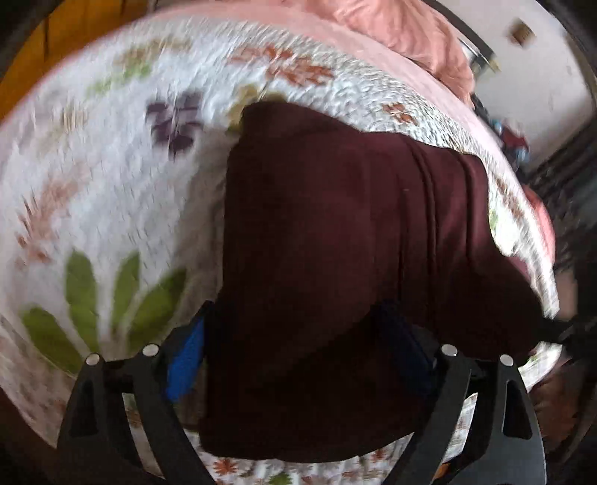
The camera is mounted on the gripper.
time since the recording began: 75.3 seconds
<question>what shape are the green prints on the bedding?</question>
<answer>leaf shapes</answer>
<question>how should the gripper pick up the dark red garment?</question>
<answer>pinch a fold and lift gently</answer>
<question>I need to know if the floral quilt at (111, 186) is closer than 2 inches to the camera. Answer in JSON.</question>
<answer>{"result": false}</answer>
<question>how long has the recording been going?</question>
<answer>75.3 seconds</answer>
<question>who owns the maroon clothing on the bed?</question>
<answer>can't tell from the photo</answer>
